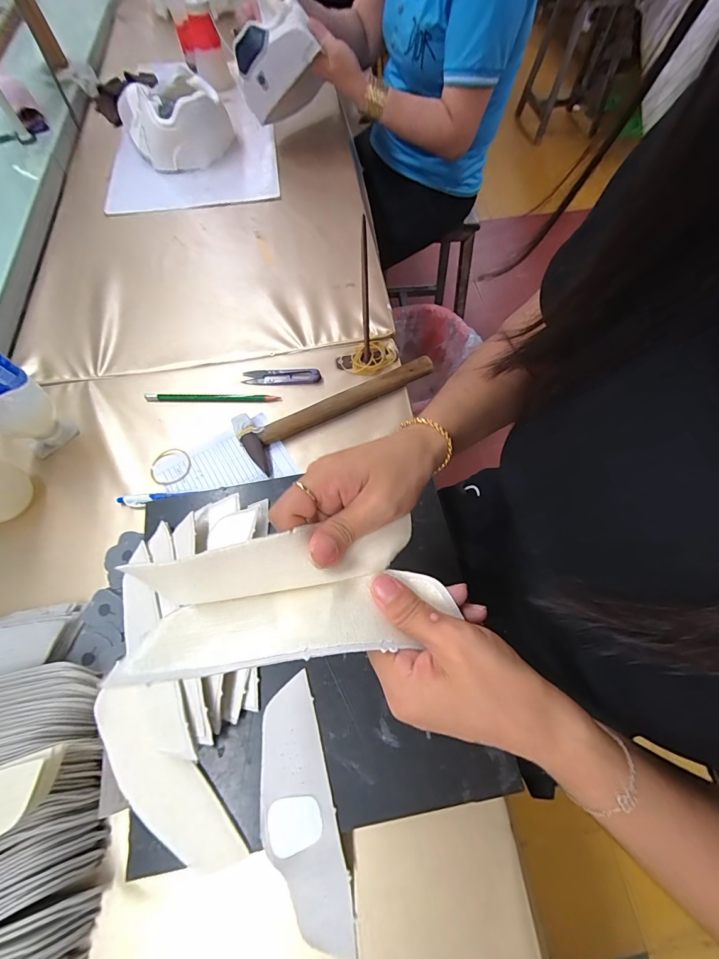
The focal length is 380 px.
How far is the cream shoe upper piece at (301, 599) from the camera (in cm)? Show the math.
Edge pixels: (121, 661), (460, 615)
True size across the view ≈ 18.9 cm
Size in pixels = √((460 - 121)² + (661 - 615)²) = 342 px
Depth = focal length · true size / size in pixels = 380 · 18.9 / 342 = 21.0 cm
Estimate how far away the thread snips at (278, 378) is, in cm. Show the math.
Edge pixels: (243, 378), (321, 376)
True size across the view ≈ 10.2 cm
Size in pixels = √((321 - 243)² + (378 - 376)²) = 78 px
Depth = focal length · true size / size in pixels = 380 · 10.2 / 78 = 49.7 cm
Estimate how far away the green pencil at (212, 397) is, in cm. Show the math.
Edge pixels: (144, 398), (281, 398)
True size across the view ≈ 17.3 cm
Size in pixels = 281 - 144 = 137 px
Depth = focal length · true size / size in pixels = 380 · 17.3 / 137 = 48.0 cm
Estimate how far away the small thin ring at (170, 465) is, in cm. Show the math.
Edge pixels: (150, 467), (191, 467)
True size across the view ≈ 4.8 cm
Size in pixels = 191 - 150 = 41 px
Depth = focal length · true size / size in pixels = 380 · 4.8 / 41 = 44.5 cm
